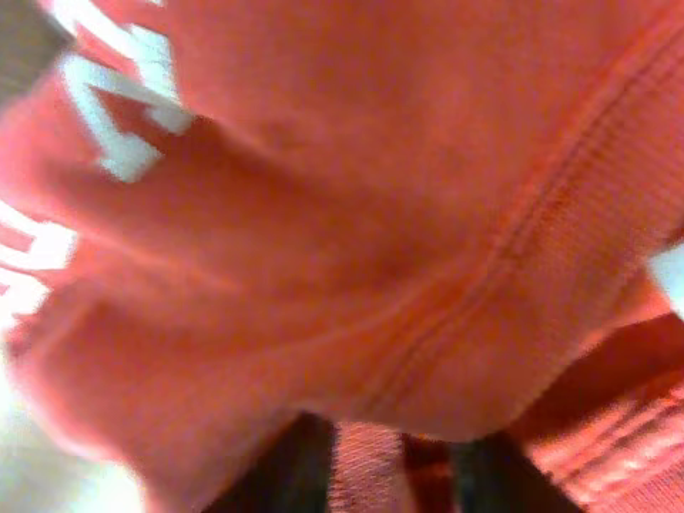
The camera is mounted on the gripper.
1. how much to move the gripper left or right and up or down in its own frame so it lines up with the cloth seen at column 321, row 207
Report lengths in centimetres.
To line the gripper up with the cloth seen at column 321, row 207 in its own frame, it should move 1.3cm to the left and 4.2cm up.
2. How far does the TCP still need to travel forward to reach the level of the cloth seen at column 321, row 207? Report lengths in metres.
Approx. 0.013m.
